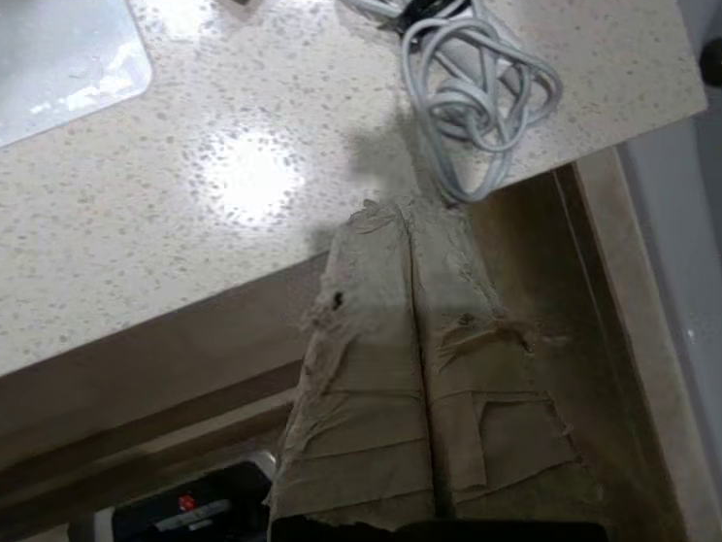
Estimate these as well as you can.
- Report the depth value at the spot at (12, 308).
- 39 centimetres
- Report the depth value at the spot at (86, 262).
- 39 centimetres
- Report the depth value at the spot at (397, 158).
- 40 centimetres
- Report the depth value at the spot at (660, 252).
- 68 centimetres
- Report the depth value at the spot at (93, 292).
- 39 centimetres
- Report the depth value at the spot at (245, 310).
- 102 centimetres
